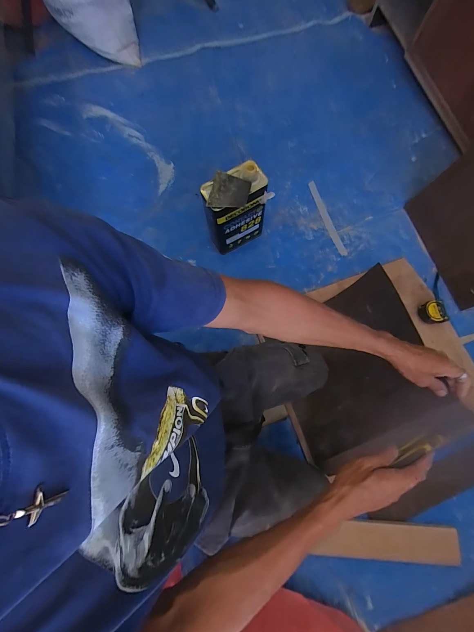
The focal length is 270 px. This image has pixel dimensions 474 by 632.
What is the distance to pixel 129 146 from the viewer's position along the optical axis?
1055 millimetres

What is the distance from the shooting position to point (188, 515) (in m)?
0.311

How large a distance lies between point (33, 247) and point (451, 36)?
4.892 ft

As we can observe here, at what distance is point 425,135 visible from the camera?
41.77 inches

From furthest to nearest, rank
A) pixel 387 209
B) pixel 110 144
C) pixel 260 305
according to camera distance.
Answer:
pixel 110 144 > pixel 387 209 > pixel 260 305

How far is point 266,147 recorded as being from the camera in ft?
3.446

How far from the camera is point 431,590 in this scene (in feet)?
2.099

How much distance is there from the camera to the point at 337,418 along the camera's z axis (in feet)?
2.233

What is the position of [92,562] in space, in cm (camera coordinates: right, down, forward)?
(-10.8, 18.4, 20.2)

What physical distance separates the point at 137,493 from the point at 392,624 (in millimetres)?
798

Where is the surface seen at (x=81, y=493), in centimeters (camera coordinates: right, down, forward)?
(-10.4, 11.8, 18.0)

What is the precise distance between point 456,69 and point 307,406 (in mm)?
1287

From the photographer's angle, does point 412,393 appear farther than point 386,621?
No

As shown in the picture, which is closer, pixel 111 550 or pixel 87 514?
pixel 87 514

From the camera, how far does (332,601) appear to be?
644 millimetres

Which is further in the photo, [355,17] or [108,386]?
[355,17]

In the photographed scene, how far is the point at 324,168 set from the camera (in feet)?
3.267

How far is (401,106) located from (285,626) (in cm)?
171.6

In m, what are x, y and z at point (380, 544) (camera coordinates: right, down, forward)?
(0.353, 0.562, 0.667)

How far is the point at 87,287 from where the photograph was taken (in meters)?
0.187

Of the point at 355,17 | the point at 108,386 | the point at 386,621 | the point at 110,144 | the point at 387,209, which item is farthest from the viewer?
the point at 355,17

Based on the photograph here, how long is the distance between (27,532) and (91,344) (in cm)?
11.1

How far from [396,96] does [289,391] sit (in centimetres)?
135.2
